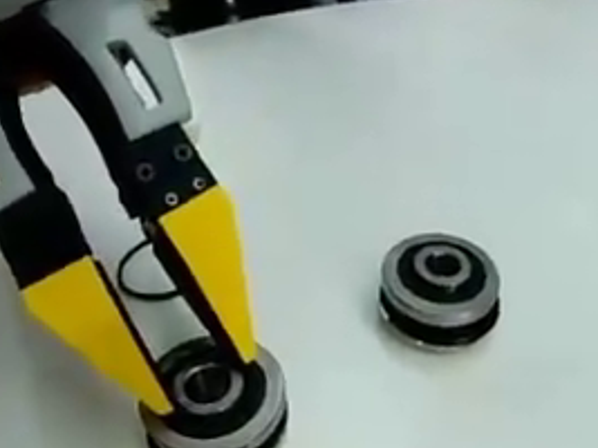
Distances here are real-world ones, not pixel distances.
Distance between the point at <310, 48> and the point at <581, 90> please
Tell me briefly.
Looks like 262 millimeters.
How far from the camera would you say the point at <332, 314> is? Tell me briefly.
169 millimeters or so.
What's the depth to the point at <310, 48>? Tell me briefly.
Roughly 454 millimeters from the viewpoint.
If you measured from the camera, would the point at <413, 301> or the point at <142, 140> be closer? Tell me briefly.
The point at <142, 140>, it seems.
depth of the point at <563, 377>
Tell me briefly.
Close to 137 millimeters.
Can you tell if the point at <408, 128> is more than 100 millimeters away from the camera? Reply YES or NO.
YES
